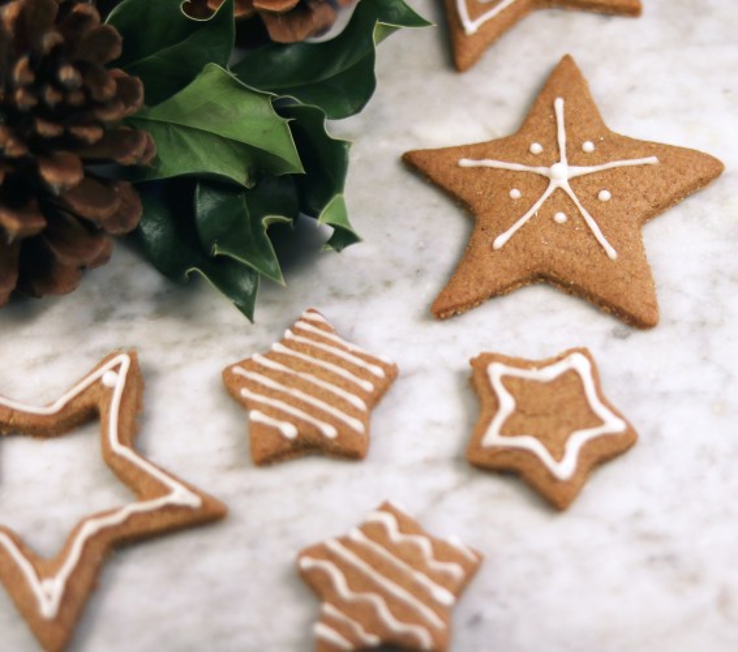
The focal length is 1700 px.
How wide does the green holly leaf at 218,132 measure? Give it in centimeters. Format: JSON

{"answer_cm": 3.1}

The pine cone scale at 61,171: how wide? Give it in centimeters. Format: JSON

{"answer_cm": 1.2}

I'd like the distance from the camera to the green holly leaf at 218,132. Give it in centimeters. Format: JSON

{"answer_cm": 50.0}

